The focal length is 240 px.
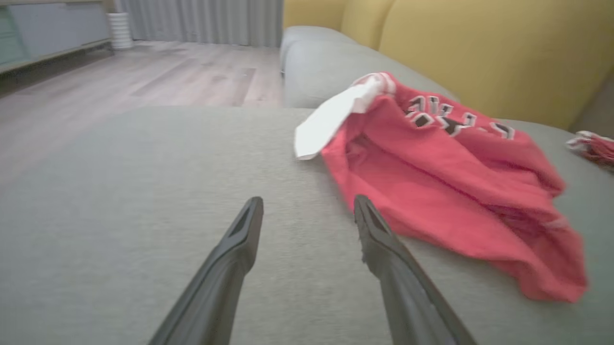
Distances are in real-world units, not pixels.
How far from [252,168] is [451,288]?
23.2cm

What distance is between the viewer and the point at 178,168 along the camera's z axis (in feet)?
0.902

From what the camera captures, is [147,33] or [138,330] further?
[147,33]

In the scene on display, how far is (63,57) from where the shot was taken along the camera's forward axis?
2.114 m

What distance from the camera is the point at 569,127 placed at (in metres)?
0.718

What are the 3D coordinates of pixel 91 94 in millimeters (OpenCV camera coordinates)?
(-1406, -578, 1464)

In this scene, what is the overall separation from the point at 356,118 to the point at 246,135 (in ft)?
0.553

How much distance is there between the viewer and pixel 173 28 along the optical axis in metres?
3.214

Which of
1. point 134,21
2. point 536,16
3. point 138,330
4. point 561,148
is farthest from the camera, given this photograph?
point 134,21

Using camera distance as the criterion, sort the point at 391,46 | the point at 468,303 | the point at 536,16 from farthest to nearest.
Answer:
1. the point at 391,46
2. the point at 536,16
3. the point at 468,303

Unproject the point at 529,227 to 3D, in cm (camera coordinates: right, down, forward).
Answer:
(20.8, 4.2, 21.1)

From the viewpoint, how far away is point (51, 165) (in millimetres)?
280

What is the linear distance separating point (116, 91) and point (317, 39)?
1414 mm

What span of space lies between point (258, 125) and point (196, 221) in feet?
0.677

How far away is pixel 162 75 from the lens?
189.1 centimetres

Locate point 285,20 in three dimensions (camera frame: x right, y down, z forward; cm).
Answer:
(-23.6, -179.8, 254.5)

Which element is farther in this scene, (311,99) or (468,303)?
(311,99)

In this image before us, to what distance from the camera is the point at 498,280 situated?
0.200 m

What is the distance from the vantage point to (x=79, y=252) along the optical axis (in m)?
0.188

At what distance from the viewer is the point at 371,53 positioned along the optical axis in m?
1.221

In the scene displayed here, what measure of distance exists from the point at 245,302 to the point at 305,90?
658mm

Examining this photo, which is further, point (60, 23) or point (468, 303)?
point (60, 23)

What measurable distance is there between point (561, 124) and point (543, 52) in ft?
0.896
